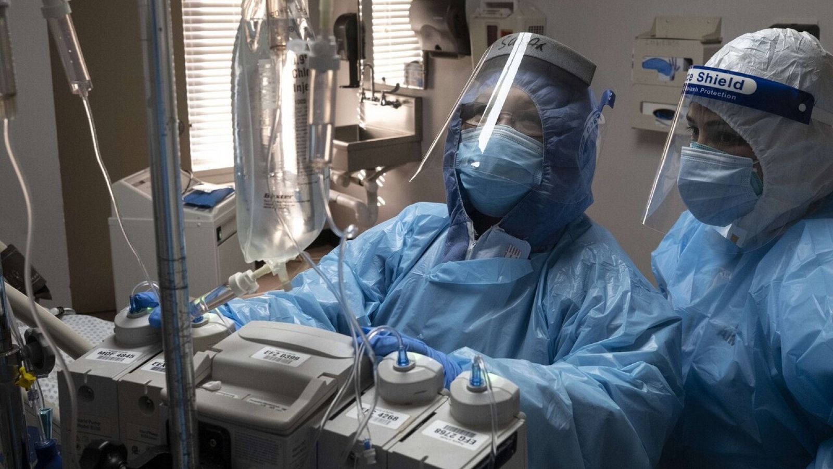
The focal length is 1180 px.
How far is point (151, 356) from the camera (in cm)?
140.0
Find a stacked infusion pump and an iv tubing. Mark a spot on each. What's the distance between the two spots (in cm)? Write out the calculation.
Stacked infusion pump: pixel (294, 402), depth ≈ 128.0 cm
Iv tubing: pixel (112, 195), depth ≈ 134.5 cm
Offset across the image ≈ 31.1 cm
Depth offset = 134.5 − 128.0 = 6.5 cm
Straight-line distance = √(offset across the image² + depth offset²) = √(31.1² + 6.5²) = 31.8 cm
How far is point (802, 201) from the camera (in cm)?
174.4
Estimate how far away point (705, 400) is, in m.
1.75
